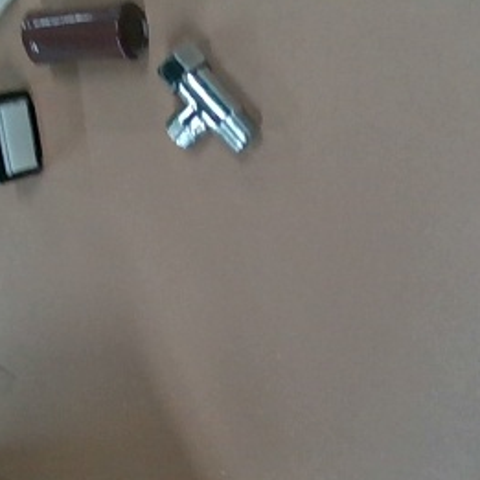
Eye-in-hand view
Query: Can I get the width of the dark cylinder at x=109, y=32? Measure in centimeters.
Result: around 2.4 centimeters
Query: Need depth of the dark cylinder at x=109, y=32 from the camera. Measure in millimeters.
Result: around 360 millimeters
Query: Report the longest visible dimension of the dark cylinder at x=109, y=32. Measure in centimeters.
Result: around 6.6 centimeters
